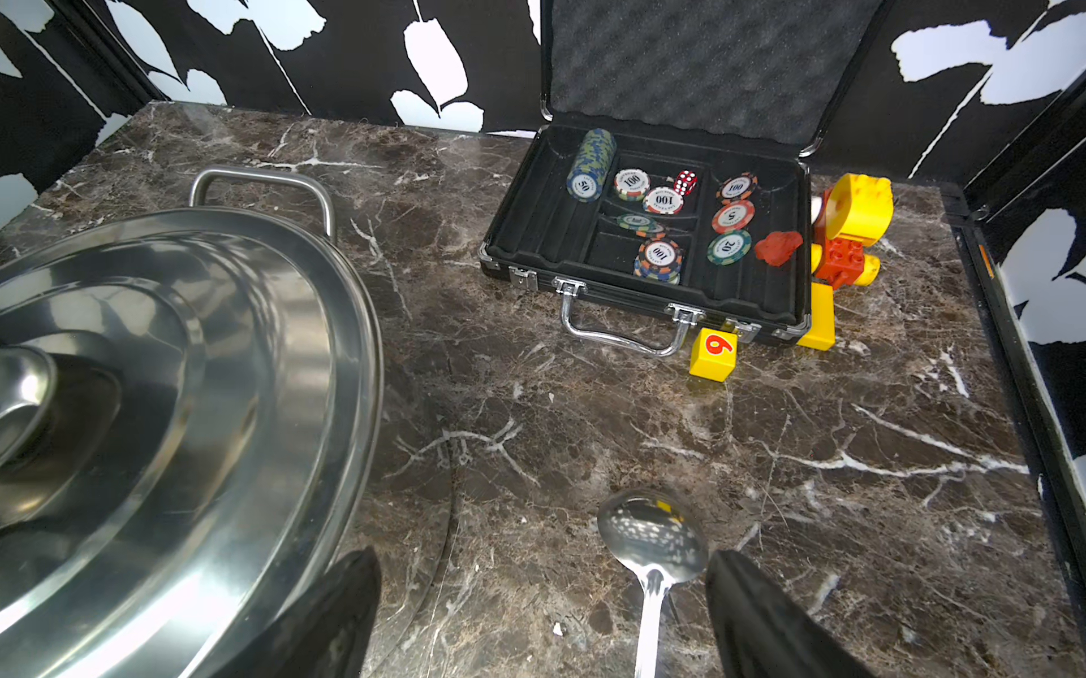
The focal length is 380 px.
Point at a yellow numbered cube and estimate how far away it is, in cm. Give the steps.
Location: (714, 351)
Edges: (709, 379), (719, 331)
Span in the image = sqrt((719 - 709)**2 + (379 - 331)**2) = 49 px
Real span ~ 3.7 cm
Distance from the camera = focal length * real span / span in the image = 380 * 3.7 / 49 = 28.7 cm
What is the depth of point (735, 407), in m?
0.31
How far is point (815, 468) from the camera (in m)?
0.28
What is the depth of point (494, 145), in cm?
48.1
